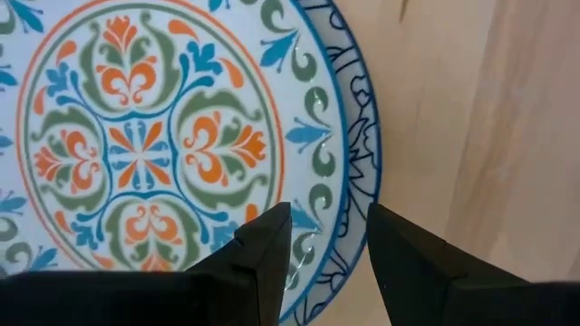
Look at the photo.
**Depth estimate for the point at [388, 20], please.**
Maybe 12.8 cm.

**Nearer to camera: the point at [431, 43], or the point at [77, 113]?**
That's the point at [431, 43].

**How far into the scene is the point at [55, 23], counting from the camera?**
Approximately 14.1 cm.

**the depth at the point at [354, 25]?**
It's roughly 13.1 cm from the lens.

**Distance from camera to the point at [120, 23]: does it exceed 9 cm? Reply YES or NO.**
YES

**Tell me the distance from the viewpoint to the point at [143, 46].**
Approximately 13.4 cm.

